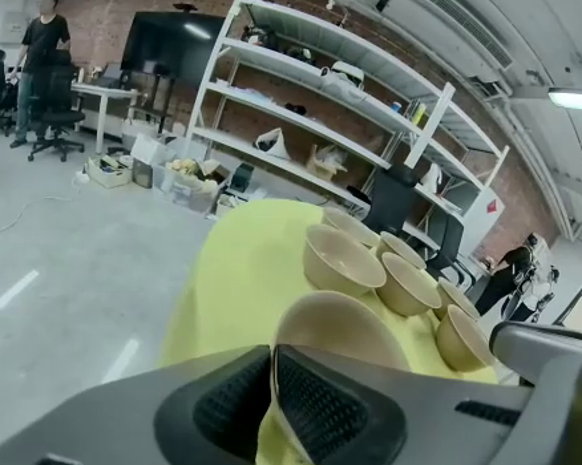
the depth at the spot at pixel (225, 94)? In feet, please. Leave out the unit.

6.8

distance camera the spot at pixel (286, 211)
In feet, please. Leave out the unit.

1.4

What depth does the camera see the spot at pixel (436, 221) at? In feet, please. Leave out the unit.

8.3

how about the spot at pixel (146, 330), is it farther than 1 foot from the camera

Yes

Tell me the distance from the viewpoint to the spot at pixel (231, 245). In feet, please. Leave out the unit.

0.8

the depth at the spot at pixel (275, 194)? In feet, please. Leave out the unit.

8.0

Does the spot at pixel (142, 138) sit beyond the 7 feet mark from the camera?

No

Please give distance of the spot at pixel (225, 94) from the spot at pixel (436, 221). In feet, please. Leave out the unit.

10.4

